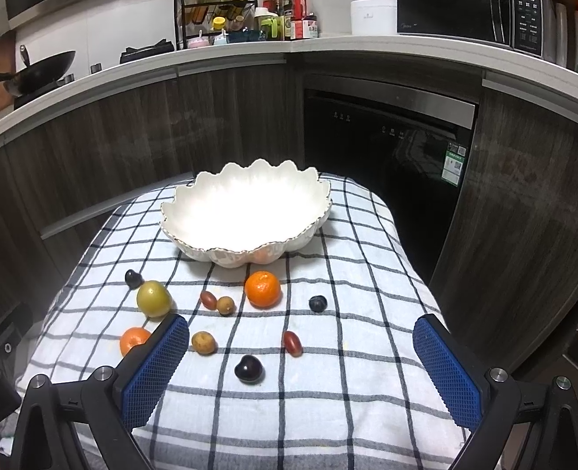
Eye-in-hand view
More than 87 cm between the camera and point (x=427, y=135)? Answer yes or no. No.
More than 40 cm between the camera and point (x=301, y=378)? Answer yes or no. No.
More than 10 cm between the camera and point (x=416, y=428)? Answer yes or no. Yes.
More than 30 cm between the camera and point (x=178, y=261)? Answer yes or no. Yes.
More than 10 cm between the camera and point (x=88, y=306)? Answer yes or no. Yes.
